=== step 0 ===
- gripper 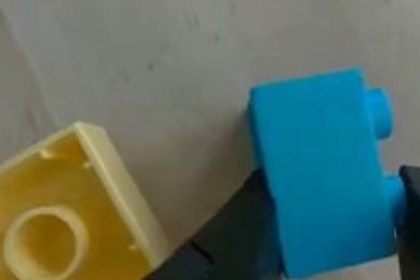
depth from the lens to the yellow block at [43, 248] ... 98 mm
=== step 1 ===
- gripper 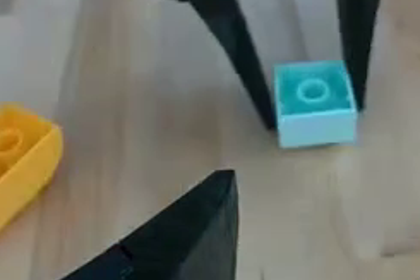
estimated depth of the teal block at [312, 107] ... 228 mm
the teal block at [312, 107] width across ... 32 mm
